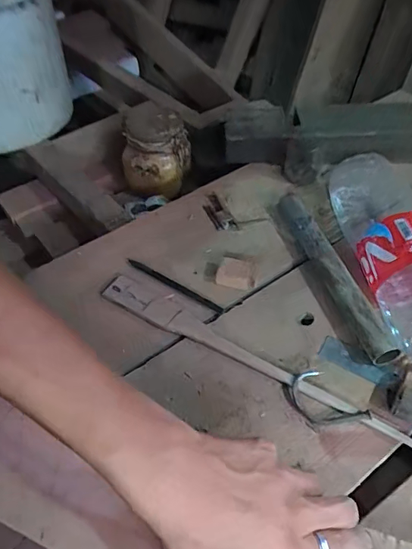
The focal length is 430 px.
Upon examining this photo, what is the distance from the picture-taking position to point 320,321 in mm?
479

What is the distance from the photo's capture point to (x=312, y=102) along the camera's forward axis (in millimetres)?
966

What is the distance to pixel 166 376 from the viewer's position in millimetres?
442

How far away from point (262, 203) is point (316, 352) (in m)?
0.235

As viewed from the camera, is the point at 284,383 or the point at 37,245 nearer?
the point at 284,383

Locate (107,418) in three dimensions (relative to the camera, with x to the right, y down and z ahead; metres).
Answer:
(-0.059, 0.086, 0.255)

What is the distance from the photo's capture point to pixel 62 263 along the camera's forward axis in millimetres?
539

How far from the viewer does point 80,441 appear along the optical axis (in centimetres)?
25.1

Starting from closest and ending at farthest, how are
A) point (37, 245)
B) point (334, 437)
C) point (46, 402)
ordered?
1. point (46, 402)
2. point (334, 437)
3. point (37, 245)

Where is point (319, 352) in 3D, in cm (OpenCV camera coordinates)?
(12.0, 8.3, 45.3)

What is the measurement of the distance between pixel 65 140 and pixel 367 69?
0.618 metres

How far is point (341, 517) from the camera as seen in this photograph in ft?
0.950

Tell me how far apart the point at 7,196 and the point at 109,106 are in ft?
1.922

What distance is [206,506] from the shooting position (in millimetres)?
257

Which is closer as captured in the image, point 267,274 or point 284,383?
point 284,383

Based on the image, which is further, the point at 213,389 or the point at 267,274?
the point at 267,274

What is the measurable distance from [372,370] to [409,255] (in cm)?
12.4

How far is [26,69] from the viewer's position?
70.9 cm

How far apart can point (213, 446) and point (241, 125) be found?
527 mm

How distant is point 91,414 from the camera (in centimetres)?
25.3

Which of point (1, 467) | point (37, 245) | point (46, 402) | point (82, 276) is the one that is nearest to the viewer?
point (46, 402)

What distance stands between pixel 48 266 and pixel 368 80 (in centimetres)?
74.0

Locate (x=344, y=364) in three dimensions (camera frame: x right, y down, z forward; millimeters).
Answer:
(145, 94, 446)
